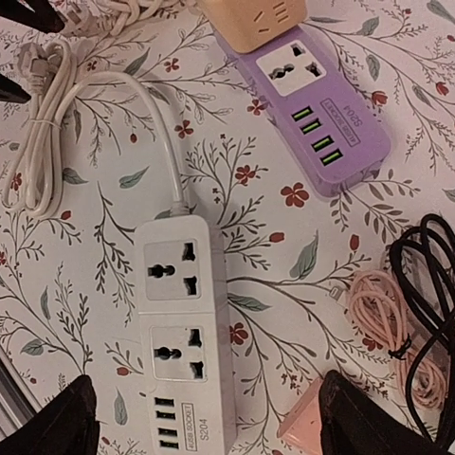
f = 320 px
Question: Suppose the robot picks up the purple power strip at pixel <333, 135>, then the tan cube adapter at pixel <249, 24>. Which way does its hand move between the picks, left or right?
Answer: left

Question: Working leftmost-first in the camera view, which should be grasped before the other, the purple power strip at pixel <333, 135> or the tan cube adapter at pixel <249, 24>?
Answer: the tan cube adapter

